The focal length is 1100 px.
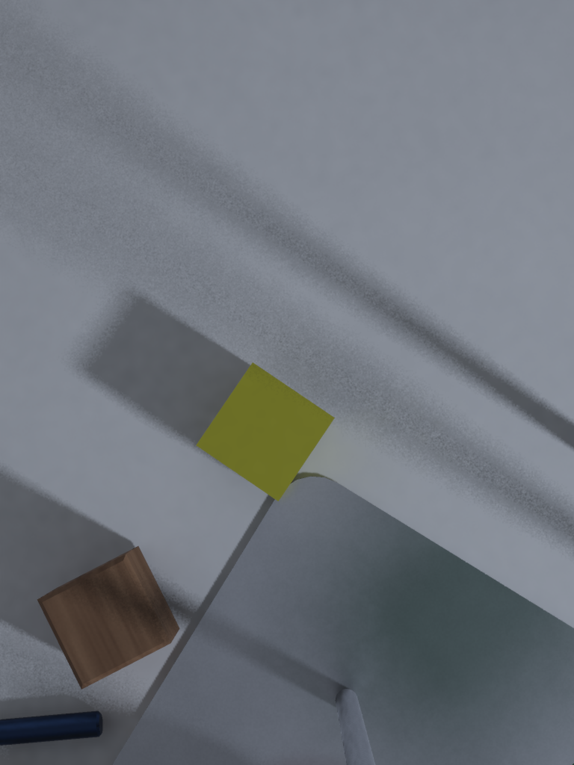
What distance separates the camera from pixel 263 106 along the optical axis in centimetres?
39.6

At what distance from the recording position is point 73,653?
0.35 meters

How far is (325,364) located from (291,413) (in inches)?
1.34

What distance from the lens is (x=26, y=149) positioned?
0.40 metres

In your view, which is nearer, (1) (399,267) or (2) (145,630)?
(2) (145,630)

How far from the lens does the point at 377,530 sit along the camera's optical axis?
1.264 ft

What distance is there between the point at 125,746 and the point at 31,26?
0.848 feet

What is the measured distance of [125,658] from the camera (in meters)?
0.35

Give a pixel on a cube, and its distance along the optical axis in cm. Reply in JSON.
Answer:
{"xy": [109, 617], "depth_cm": 35.3}

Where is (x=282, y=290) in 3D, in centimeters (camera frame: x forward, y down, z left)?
(39.2, -3.3, 0.2)

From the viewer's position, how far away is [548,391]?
38.9cm

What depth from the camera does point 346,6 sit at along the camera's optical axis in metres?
0.40

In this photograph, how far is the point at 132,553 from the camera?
1.204 ft

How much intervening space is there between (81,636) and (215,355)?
10.7cm

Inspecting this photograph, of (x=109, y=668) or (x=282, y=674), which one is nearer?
(x=109, y=668)

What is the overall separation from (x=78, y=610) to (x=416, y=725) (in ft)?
0.41

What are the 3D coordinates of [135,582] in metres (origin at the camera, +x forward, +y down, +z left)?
(0.354, 0.064, 0.049)
